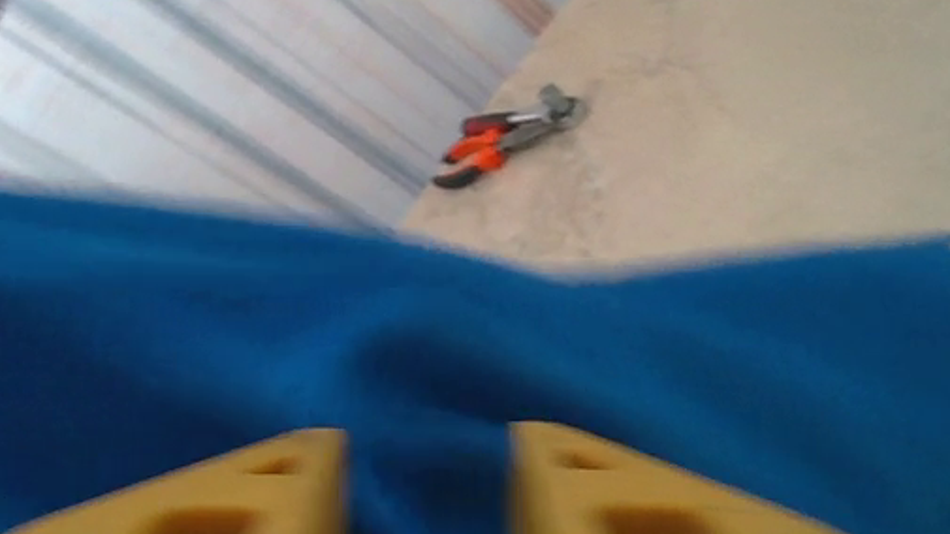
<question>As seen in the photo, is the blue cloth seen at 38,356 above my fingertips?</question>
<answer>Yes.</answer>
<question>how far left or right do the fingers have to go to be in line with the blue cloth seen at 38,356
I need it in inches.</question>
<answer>I'd say 2.2 inches left.</answer>
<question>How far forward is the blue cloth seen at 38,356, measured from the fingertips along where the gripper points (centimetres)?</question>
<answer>1.3 centimetres along the approach axis.</answer>
